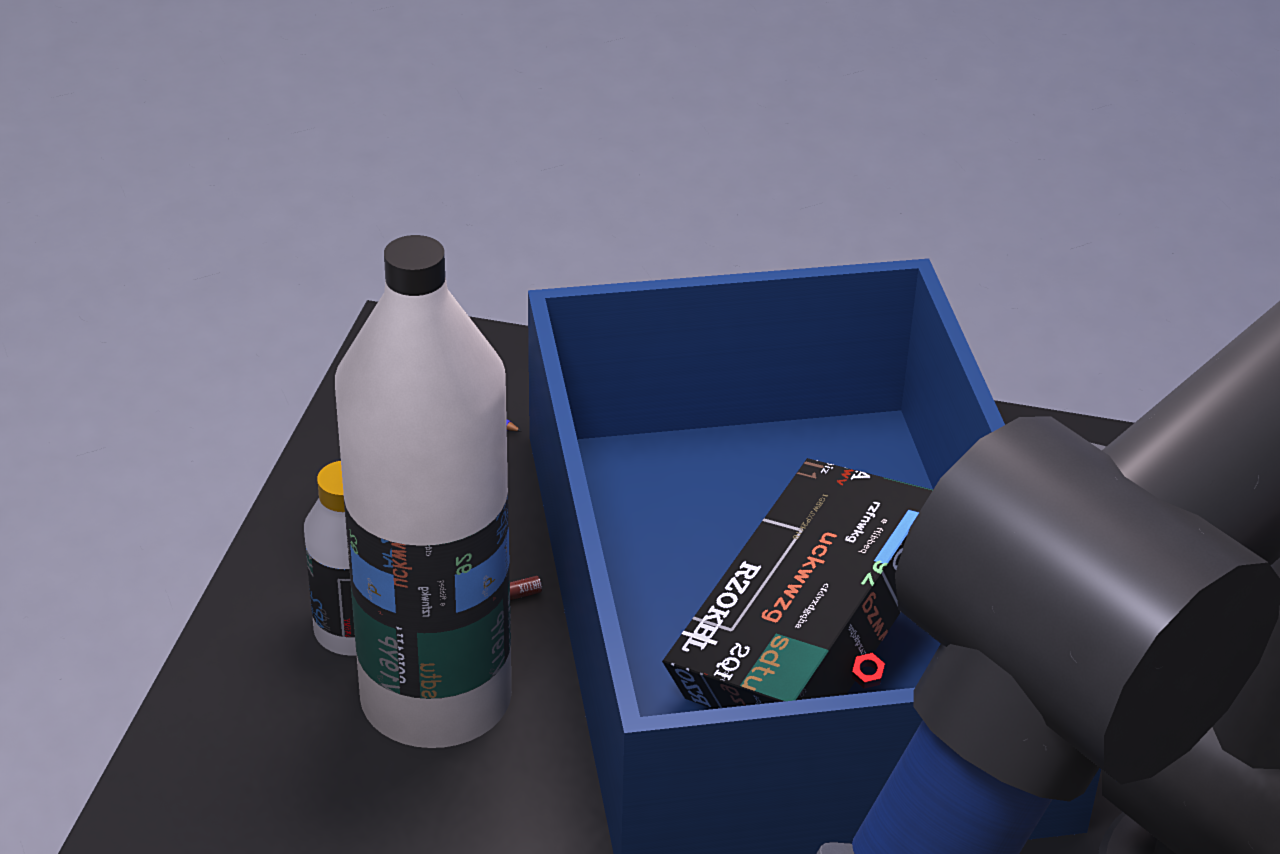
Q: Need depth of the nut at (871, 662) from the camera.
(1) 2.32 meters (2) 1.27 meters
A: (2)
Q: closer one? point (410, 196) / the bottle at (426, 508)
(1) point (410, 196) (2) the bottle at (426, 508)
A: (2)
Q: Can you tell if the box at (801, 593) is more than 3 meters away from the camera?
(1) No (2) Yes
A: (1)
Q: Work out how far the bottle at (426, 508) is from the box at (801, 593).
(1) 1.85 meters (2) 0.24 meters (3) 0.93 meters (4) 0.47 meters
A: (2)
Q: Find the distance between the nut at (871, 662) and point (201, 420).
(1) 0.26 meters (2) 0.44 meters (3) 0.77 meters (4) 1.34 meters
A: (4)
Q: Find the depth of point (201, 420).
(1) 9.57 meters (2) 2.46 meters (3) 4.85 meters
A: (2)
Q: point (194, 356) or point (675, 633) nearer to camera
(1) point (194, 356) (2) point (675, 633)
A: (2)
Q: camera to point (24, 423) longer than camera to point (865, 348)?
(1) Yes (2) No
A: (1)
